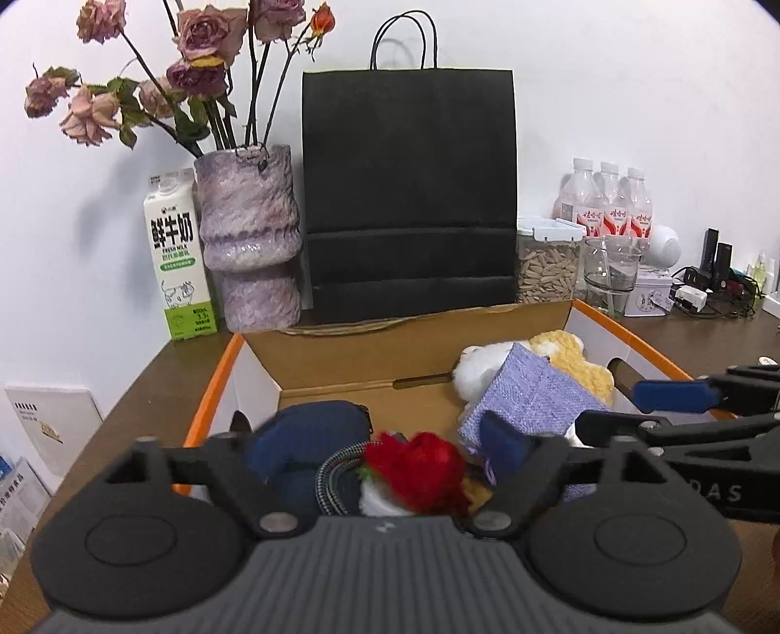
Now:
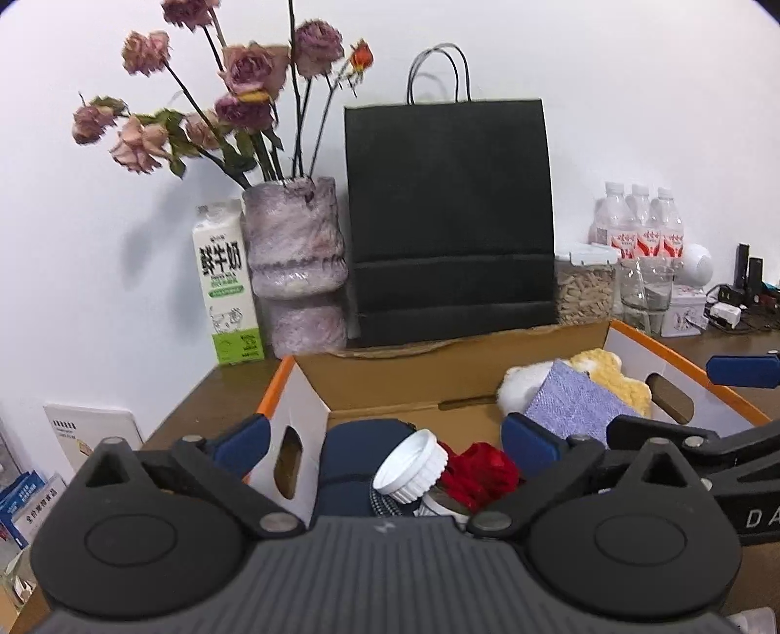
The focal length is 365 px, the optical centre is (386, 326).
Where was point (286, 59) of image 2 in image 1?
[244, 23]
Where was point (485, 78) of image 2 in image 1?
[455, 46]
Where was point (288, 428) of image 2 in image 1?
[236, 413]
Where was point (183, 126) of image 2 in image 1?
[136, 94]
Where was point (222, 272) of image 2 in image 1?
[173, 244]
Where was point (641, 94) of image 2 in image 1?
[617, 73]
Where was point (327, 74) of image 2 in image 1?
[286, 39]
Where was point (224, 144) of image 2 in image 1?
[177, 111]
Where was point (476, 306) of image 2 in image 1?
[433, 279]
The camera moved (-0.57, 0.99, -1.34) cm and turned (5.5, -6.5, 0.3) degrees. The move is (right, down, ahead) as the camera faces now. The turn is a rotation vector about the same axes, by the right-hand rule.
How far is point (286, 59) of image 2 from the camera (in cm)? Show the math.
Match in image 1: (244, 23)
Lens distortion: too large to triangulate
Estimated depth: about 30.1 cm
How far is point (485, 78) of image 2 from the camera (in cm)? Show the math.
Match in image 1: (455, 46)
Lens distortion: too large to triangulate
Estimated depth: about 45.0 cm
